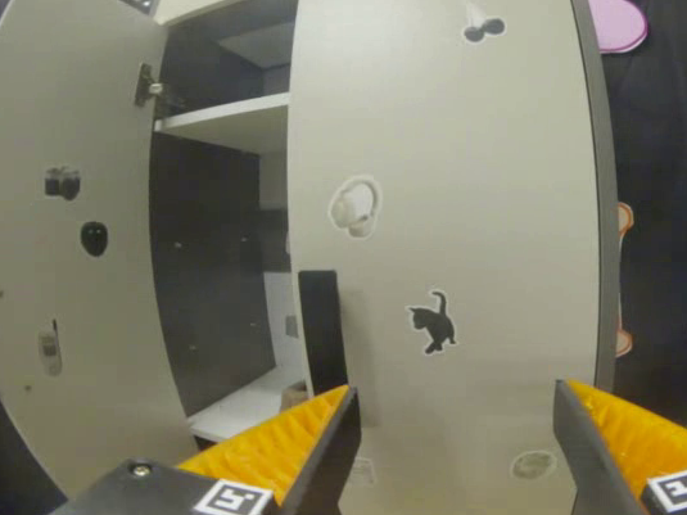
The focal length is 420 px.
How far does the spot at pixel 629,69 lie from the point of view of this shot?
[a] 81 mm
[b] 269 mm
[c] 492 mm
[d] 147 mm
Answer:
c
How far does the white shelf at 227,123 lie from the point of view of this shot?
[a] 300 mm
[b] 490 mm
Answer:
b
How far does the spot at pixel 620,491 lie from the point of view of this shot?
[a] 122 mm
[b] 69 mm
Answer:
b
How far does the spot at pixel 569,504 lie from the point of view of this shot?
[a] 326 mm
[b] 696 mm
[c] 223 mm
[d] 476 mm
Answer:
a
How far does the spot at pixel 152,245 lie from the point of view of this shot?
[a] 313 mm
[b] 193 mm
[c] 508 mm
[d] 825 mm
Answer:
c
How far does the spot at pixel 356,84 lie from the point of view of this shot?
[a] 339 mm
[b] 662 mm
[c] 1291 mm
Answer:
a
